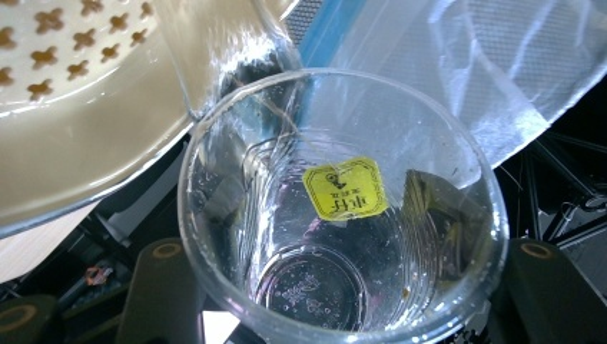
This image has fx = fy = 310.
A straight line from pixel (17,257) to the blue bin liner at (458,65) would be 37.6 cm long.
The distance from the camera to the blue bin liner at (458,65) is 17.6 cm.
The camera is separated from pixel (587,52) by 17.7 cm.
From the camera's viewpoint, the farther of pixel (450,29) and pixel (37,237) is pixel (37,237).
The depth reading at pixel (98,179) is 10.6 cm.
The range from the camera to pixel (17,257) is 27.1 cm.
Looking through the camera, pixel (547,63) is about 17.7 cm away.
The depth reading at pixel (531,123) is 18.2 cm.
